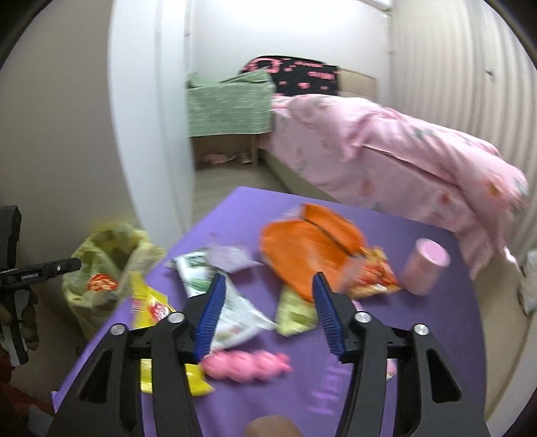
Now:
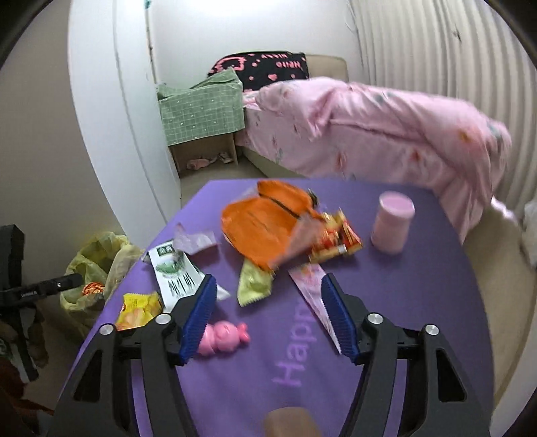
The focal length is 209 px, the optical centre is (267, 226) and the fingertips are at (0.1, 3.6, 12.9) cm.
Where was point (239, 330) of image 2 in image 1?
[280, 360]
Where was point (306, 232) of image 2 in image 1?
[350, 268]
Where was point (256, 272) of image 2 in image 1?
[301, 303]
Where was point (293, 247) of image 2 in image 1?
[339, 282]
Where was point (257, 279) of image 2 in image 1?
[303, 311]
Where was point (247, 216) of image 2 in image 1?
[291, 240]
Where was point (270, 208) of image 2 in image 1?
[315, 235]
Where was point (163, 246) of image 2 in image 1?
[192, 255]
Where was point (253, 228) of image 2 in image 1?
[297, 254]
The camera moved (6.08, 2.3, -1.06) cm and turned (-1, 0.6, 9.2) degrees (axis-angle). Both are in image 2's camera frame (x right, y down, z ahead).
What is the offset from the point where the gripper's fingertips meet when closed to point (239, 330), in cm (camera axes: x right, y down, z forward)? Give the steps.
In image 1: (280, 360)
Lens distortion: too large to triangulate
Estimated depth ≈ 18.9 cm
Right of the camera ≈ -2.8 cm
Down from the camera ≈ 10.3 cm
Offset = (right, down, depth) - fingertips = (-2.8, 10.3, 18.9) - (0.1, 3.6, 12.9) = (-2.9, 6.7, 6.0) cm
Between the fingers? no
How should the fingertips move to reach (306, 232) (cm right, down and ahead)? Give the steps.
In image 1: (350, 268)
Lens distortion: too large to triangulate
Estimated depth ≈ 22.6 cm
Right of the camera = (x - centre x) · depth / focal length = (306 - 267) · 22.6 / 209 = 4.2 cm
Down from the camera = (y - centre y) · depth / focal length = (232 - 226) · 22.6 / 209 = 0.6 cm
Offset = (right, down, depth) - fingertips = (4.2, 0.6, 22.6) - (0.1, 3.6, 12.9) = (4.1, -3.0, 9.7) cm
Between the fingers? no
